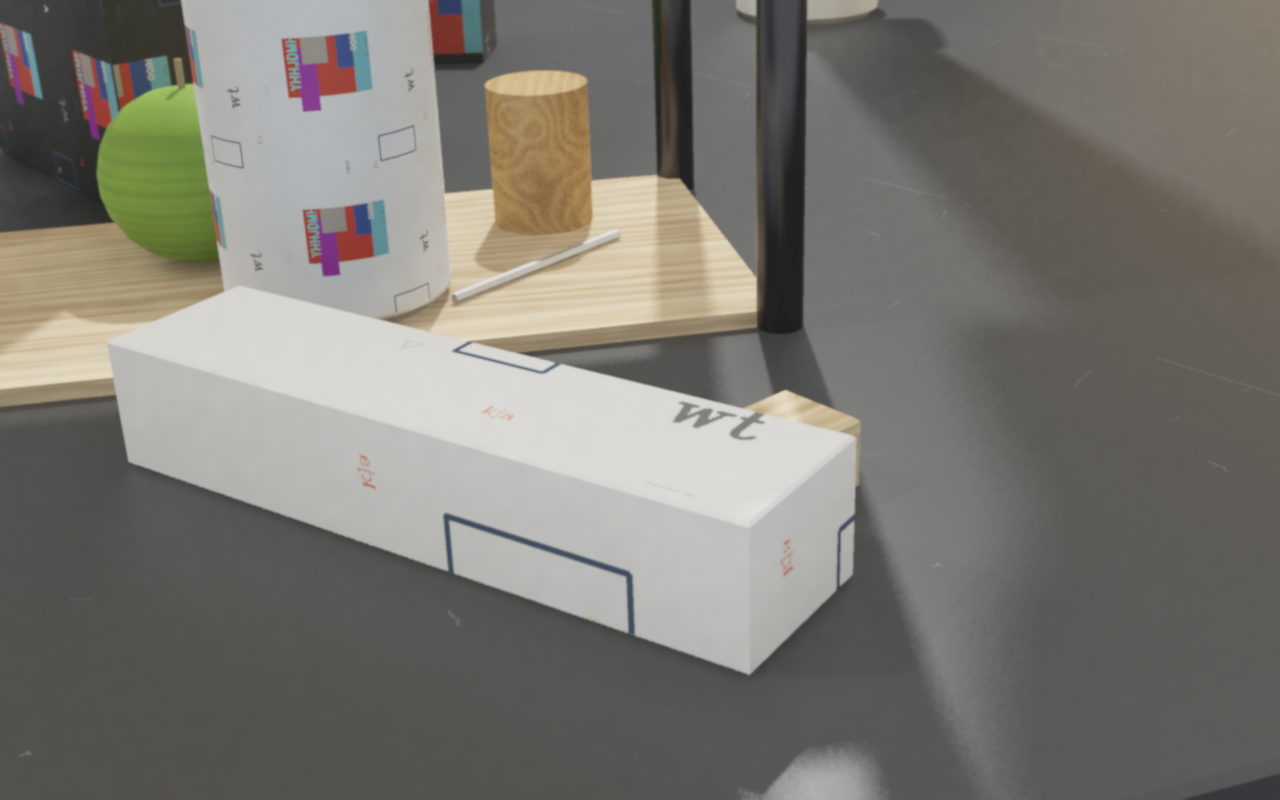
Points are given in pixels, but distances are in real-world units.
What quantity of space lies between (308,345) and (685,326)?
0.452ft

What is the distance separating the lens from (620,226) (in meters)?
0.592

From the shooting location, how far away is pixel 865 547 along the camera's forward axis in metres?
0.385

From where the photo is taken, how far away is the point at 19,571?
38.7 centimetres

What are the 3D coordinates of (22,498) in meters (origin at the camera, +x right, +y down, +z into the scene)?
(-0.162, 0.026, 0.421)

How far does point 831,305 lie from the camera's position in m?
0.529

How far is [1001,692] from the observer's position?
329 millimetres

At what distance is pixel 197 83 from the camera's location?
48.7cm

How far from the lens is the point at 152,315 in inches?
20.64

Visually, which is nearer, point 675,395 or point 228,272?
point 675,395

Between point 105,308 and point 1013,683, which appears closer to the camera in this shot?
point 1013,683

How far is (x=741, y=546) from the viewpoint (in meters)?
0.325

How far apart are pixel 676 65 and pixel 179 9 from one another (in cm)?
19.1

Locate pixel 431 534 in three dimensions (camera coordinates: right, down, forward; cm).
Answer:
(-4.9, 3.2, 37.8)

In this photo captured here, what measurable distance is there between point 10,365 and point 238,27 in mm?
126

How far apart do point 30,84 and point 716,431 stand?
0.442 metres

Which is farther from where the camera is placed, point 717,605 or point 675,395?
point 675,395
